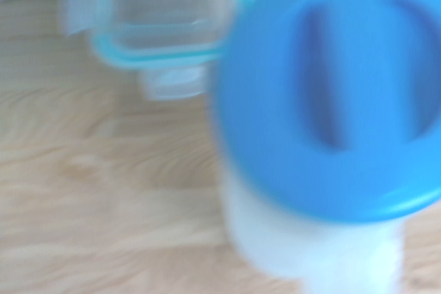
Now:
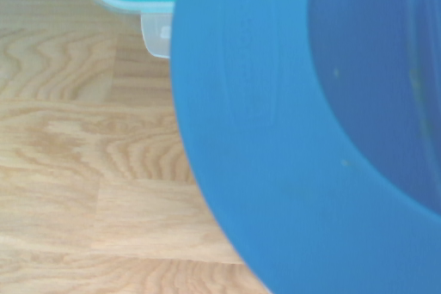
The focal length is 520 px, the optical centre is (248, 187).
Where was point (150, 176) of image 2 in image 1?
[152, 187]
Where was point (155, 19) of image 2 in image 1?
[151, 72]
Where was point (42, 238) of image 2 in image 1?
[74, 243]
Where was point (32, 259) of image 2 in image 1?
[68, 259]
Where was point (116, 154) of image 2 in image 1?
[124, 174]
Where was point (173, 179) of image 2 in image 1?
[169, 187]
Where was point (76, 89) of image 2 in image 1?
[88, 130]
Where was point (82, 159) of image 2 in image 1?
[100, 181]
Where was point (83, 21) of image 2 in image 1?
[89, 79]
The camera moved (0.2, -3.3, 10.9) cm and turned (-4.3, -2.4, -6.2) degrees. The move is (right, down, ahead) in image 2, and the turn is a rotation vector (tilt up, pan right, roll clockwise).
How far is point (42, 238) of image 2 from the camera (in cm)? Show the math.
Same point in image 1: (74, 243)
Lens distortion: small
Without the rotation = (74, 243) rotated by (4.3, 2.4, 6.2) degrees = (96, 186)
Parallax in x = 96 - 42 = 54 px
Pixels from centre = 96 - 248 = -152 px
Depth = (focal length * move right - pixels from centre * move ahead) / parallax = (520 * 0.2 - (-152) * 10.9) / 54 = (104 - (-1656.8)) / 54 = 1760.8 / 54 = 32.6 cm
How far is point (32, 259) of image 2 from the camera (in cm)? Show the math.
Same point in image 1: (68, 259)
Lens distortion: small
Without the rotation = (68, 259) rotated by (4.3, 2.4, 6.2) degrees = (89, 201)
Parallax in y = 201 - 259 = -58 px
Pixels from centre = 201 - 187 = 14 px
Depth = (focal length * move down - pixels from centre * move ahead) / parallax = (520 * (-3.3) - 14 * 10.9) / (-58) = (-1716 - 152.6) / (-58) = -1868.6 / (-58) = 32.2 cm
